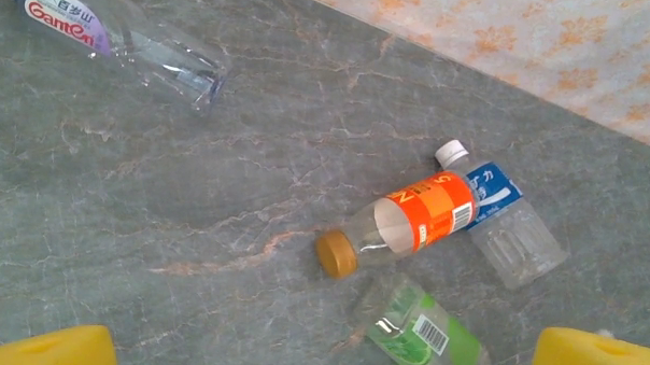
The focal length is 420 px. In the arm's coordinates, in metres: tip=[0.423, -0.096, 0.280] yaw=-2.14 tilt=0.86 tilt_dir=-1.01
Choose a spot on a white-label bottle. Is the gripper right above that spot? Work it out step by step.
White-label bottle: at (108, 27)
Going straight down, the gripper lands at: (172, 329)
Offset right in the picture: about -0.073 m
Offset up in the picture: about 0.214 m
Picture right, in the arm's axes = (cos(yaw), sin(yaw)) = (cos(-2.14), sin(-2.14)) = (-0.539, -0.842)
Picture up, in the arm's axes = (-sin(yaw), cos(yaw)) = (0.842, -0.539)
Move = offset right * picture right + offset up * picture up = -0.073 * (-0.539, -0.842) + 0.214 * (0.842, -0.539) = (0.220, -0.054) m
New position = tip + move = (0.423, -0.096) + (0.220, -0.054) = (0.643, -0.150) m
Length of the move = sqrt(0.220^2 + (-0.054)^2) = 0.227 m
Lined up (within 0.02 m)? 0.227 >= 0.02, so no
